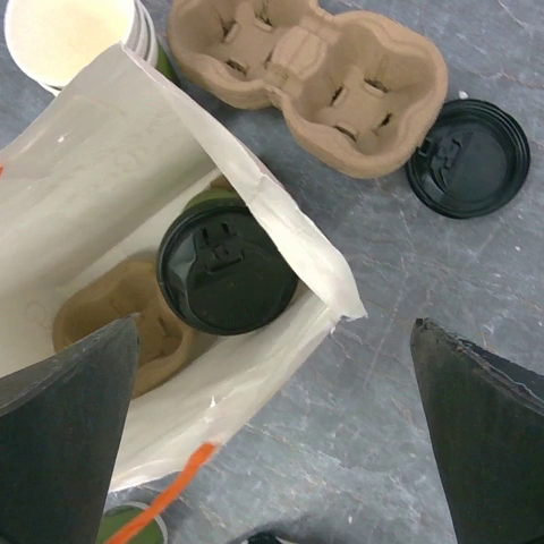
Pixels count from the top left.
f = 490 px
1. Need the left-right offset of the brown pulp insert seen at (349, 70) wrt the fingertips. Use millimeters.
right: 58
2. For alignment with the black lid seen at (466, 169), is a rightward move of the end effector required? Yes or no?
yes
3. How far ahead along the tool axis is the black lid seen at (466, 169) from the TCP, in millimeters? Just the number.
229
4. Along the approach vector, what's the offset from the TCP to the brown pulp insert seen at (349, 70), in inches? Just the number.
11.4
